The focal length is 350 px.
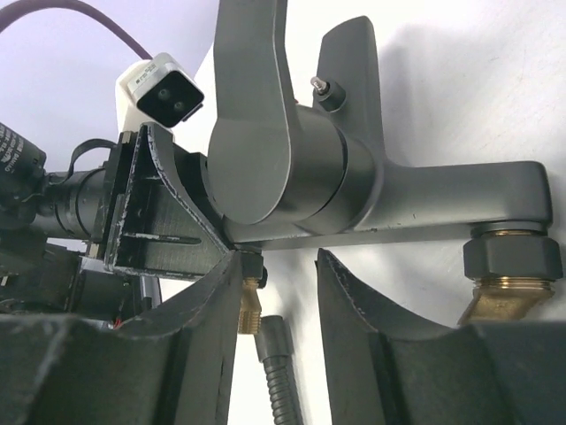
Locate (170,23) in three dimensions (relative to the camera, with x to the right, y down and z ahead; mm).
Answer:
(-192, -327, 577)

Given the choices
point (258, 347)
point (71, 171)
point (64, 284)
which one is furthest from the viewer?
point (64, 284)

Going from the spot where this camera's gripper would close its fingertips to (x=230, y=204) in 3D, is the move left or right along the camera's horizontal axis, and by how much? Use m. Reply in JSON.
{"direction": "left", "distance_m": 0.020}

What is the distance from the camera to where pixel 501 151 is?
0.158m

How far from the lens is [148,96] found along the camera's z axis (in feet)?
0.807

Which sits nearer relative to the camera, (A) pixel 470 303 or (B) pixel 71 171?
(A) pixel 470 303

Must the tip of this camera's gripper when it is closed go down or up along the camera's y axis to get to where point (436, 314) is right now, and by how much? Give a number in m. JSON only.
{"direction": "down", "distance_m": 0.027}

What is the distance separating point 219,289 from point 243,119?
2.61 inches

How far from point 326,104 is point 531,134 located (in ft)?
0.308

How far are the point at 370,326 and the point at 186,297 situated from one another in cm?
4.9

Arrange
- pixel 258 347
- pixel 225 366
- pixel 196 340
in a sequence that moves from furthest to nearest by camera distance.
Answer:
pixel 258 347
pixel 225 366
pixel 196 340

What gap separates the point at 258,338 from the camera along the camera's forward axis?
221 millimetres

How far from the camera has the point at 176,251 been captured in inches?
8.29

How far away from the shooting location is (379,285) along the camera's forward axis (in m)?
0.186

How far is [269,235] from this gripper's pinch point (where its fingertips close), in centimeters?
4.5

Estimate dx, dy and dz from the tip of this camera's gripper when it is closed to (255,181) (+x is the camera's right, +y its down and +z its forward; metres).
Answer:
(-0.009, -0.031, -0.020)

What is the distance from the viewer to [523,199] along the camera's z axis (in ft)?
0.418

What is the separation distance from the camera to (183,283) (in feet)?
1.224

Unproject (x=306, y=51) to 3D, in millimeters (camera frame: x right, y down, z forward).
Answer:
(21, -153, 318)

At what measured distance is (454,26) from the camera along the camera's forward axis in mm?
199

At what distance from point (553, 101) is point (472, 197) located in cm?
6.1

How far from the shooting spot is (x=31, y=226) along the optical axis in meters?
0.270

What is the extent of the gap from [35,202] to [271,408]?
220mm

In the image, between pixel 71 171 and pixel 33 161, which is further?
pixel 71 171

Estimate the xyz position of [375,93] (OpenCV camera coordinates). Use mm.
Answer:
(46, -62, 173)

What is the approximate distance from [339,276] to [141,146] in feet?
0.550

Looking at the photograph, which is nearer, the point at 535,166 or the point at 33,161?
the point at 535,166
